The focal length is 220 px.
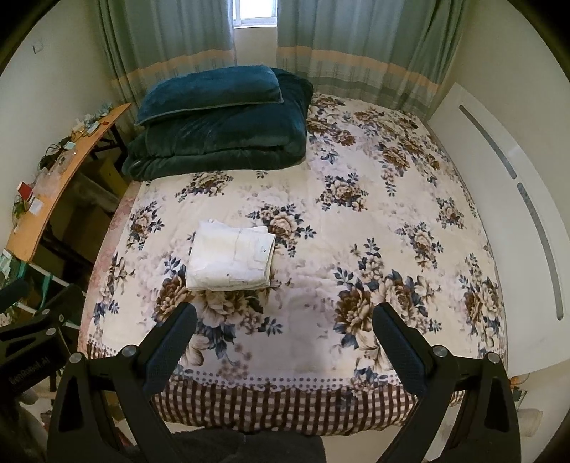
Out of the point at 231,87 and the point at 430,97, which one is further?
the point at 430,97

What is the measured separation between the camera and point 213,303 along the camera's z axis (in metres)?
0.598

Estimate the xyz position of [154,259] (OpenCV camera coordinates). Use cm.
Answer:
(-44.0, 6.3, 65.9)

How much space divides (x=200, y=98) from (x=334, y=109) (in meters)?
0.781

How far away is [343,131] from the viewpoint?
1.020 meters

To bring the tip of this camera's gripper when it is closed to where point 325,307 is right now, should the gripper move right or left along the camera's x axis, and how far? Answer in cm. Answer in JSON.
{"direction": "right", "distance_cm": 12.1}

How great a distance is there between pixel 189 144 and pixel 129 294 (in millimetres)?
609

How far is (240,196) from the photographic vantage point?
800 mm

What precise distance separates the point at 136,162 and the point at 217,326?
2.665 ft

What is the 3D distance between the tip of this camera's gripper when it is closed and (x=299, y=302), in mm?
509

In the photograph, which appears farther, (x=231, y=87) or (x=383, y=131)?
(x=383, y=131)

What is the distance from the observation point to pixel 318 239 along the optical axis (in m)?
0.730

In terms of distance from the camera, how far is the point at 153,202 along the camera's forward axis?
773 millimetres

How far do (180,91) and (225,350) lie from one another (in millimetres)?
1020

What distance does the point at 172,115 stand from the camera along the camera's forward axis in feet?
2.387

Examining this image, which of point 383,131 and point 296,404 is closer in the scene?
point 296,404

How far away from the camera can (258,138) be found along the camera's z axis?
0.768 meters

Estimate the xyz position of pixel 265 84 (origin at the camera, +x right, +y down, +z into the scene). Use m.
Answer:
(-0.078, -0.685, 0.787)

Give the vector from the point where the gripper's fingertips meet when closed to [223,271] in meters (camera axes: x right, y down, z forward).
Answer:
(-0.165, 0.048, 0.458)

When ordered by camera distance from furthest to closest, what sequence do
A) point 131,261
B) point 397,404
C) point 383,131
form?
point 383,131 > point 131,261 > point 397,404

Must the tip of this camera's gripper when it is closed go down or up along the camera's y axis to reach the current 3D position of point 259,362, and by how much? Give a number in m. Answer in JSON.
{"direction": "down", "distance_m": 0.286}

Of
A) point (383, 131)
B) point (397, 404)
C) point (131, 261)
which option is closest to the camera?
point (397, 404)

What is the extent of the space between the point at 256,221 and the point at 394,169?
696 millimetres

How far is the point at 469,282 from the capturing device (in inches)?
26.15

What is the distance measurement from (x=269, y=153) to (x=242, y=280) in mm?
519

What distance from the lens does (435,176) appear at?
92.6 cm

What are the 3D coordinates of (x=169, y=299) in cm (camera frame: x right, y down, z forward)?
(-34.9, 17.9, 59.2)
